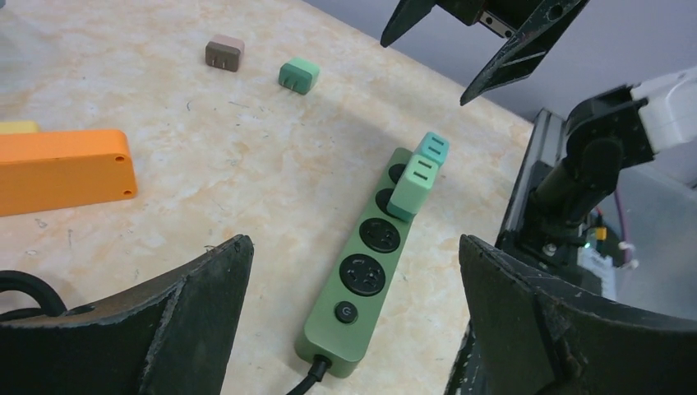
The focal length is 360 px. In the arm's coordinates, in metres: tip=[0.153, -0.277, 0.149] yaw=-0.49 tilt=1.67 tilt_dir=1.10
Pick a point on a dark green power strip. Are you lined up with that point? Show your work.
Dark green power strip: at (334, 336)
Where the gripper would land if it went straight down: (308, 357)
Gap right in the picture ≈ 0.014 m
Gap up in the picture ≈ 0.011 m
Picture right, in the arm's axes = (cos(yaw), sin(yaw)) = (cos(-0.49), sin(-0.49)) = (0.882, -0.471)
Picture up, in the arm's axes = (-sin(yaw), cos(yaw)) = (0.471, 0.882)
Move = gap right * picture right + gap up * picture up = 0.014 * (0.882, -0.471) + 0.011 * (0.471, 0.882) = (0.018, 0.003) m
New position = tip + move = (0.153, -0.277) + (0.018, 0.003) = (0.171, -0.274) m
Distance to move = sqrt(0.018^2 + 0.003^2) = 0.018 m
Lined up (within 0.02 m)? 0.018 < 0.02, so yes
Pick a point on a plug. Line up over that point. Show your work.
Plug: at (413, 189)
Where the gripper would land if it went straight down: (308, 357)
Gap right in the picture ≈ 0.067 m
Gap up in the picture ≈ 0.123 m
Picture right, in the arm's axes = (cos(yaw), sin(yaw)) = (cos(-0.49), sin(-0.49)) = (0.882, -0.471)
Picture up, in the arm's axes = (-sin(yaw), cos(yaw)) = (0.471, 0.882)
Move = gap right * picture right + gap up * picture up = 0.067 * (0.882, -0.471) + 0.123 * (0.471, 0.882) = (0.117, 0.077) m
New position = tip + move = (0.153, -0.277) + (0.117, 0.077) = (0.270, -0.200) m
Distance to move = sqrt(0.117^2 + 0.077^2) = 0.140 m
Lined up to begin with (within 0.02 m)? 0.140 >= 0.02, so no
